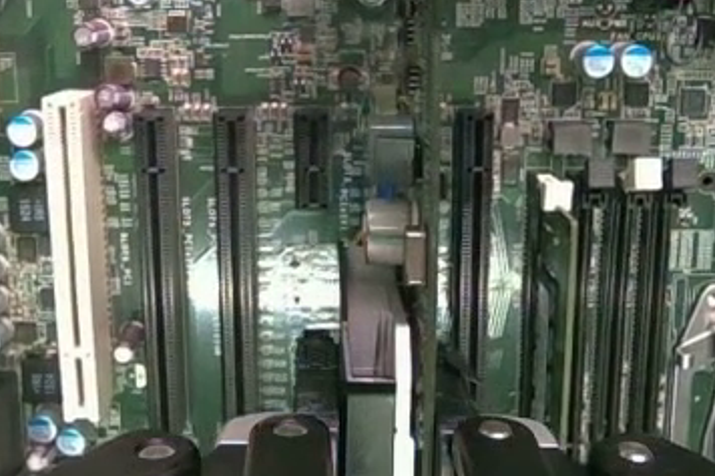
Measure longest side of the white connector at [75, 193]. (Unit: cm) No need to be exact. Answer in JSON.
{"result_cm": 9}
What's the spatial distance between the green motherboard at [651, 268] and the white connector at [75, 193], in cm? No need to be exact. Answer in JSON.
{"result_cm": 15}
